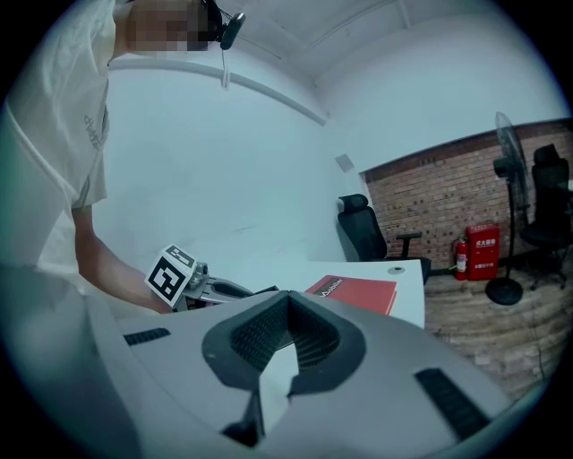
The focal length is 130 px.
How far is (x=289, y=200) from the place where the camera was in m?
0.824

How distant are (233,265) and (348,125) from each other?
1909mm

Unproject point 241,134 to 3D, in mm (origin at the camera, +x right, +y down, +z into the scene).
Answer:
(-265, -532, 661)

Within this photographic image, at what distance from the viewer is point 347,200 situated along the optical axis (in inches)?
44.51

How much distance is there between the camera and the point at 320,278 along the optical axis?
1.809 ft

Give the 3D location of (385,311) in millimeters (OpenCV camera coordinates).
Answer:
(205, 175, 221)

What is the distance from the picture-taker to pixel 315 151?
1.170 metres

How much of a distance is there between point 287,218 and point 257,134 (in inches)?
22.08

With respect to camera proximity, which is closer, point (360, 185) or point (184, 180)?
point (184, 180)

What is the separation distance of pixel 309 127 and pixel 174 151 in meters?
1.265

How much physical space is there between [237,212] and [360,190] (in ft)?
4.614

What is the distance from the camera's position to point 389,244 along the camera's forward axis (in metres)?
1.425

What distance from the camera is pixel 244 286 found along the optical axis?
0.550 metres

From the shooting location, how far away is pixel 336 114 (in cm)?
140.6

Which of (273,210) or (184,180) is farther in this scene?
(273,210)

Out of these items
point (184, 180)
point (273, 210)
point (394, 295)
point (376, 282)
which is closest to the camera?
point (394, 295)

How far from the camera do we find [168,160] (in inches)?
16.21

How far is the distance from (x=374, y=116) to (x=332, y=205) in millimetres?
1205

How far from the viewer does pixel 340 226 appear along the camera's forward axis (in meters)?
1.201

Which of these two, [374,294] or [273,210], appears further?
[273,210]

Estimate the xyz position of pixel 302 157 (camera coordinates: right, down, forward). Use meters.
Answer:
(0.115, -0.565, 1.003)

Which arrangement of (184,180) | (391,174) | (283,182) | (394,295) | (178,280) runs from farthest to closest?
(391,174) → (283,182) → (184,180) → (394,295) → (178,280)

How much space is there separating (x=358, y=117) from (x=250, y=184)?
5.288ft
